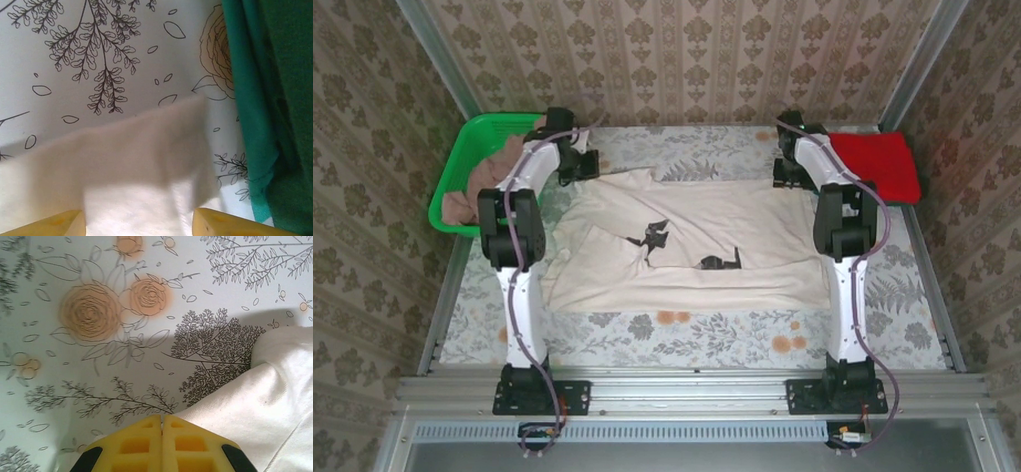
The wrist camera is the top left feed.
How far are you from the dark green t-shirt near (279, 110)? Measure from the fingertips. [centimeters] 7.0 cm
